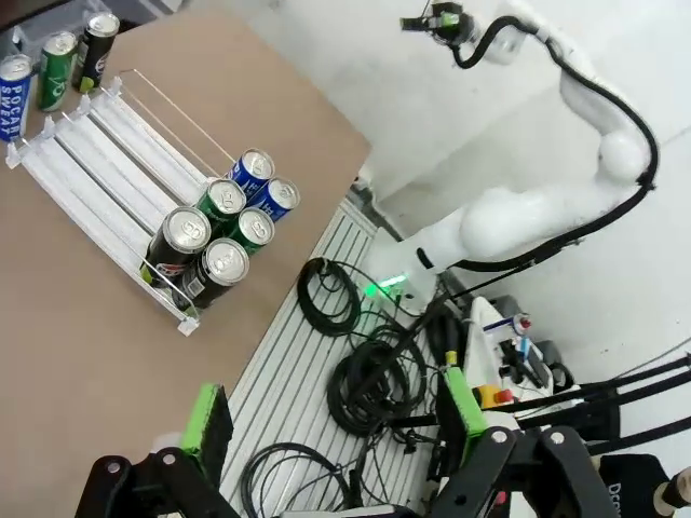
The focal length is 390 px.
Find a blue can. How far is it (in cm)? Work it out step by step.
Pixel: (276, 199)
Endpoints: (263, 186), (287, 211)
Size in pixels = √((287 − 263)² + (211 − 186)²) = 35 px
Physical size ≈ 4.8 cm
Depth = focal length × physical size / size in pixels = 390 × 4.8 / 35 = 53.5 cm
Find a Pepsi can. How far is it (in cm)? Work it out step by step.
Pixel: (253, 169)
Endpoints: (240, 159), (264, 184)
Size in pixels = √((264 − 240)² + (184 − 159)²) = 35 px
Physical size ≈ 4.8 cm
Depth = focal length × physical size / size in pixels = 390 × 4.8 / 35 = 53.5 cm
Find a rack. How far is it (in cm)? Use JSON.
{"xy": [102, 161], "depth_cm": 49.9}
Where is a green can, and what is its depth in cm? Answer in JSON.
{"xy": [58, 54], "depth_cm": 37.2}
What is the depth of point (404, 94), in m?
1.767
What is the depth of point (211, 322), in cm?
54.2
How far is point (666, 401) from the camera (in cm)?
172.5
